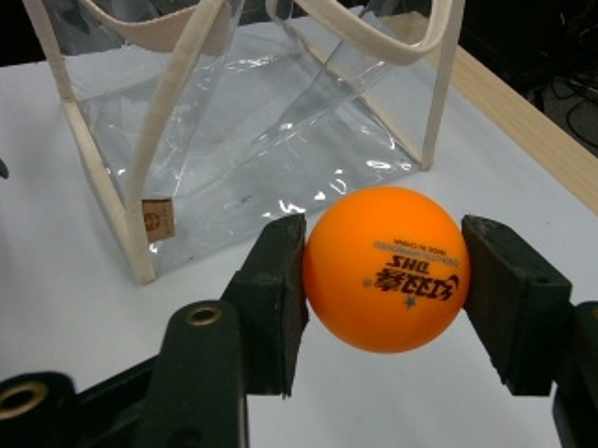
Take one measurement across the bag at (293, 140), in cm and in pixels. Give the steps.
Physical span ~ 29.0 cm
Edges: (77, 140), (434, 140)
Apparent span = 434 - 77 = 357 px
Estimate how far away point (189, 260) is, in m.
0.280
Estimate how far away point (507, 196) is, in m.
0.357
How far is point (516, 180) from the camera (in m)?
0.371
